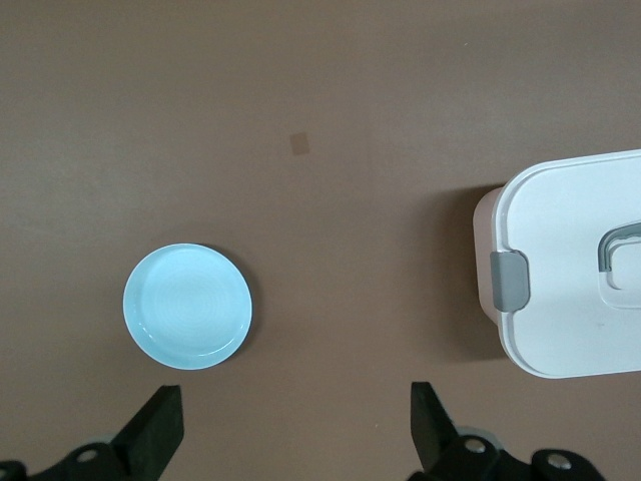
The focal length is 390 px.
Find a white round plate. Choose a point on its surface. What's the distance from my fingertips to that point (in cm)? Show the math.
Where the fingertips would meet: pixel (299, 391), depth ≈ 16.4 cm
White round plate: pixel (185, 300), depth ≈ 56.7 cm
Ahead = object depth - fingertip depth = 56.7 - 16.4 = 40.3 cm
Right of the fingertips ≈ -19.2 cm
Down from the fingertips ≈ 1.9 cm
Distance = √(ahead² + right² + down²) = √(40.3² + (-19.2)² + 1.9²) = 44.7 cm
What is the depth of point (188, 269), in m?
0.562
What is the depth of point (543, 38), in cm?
52.8
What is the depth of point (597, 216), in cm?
40.1
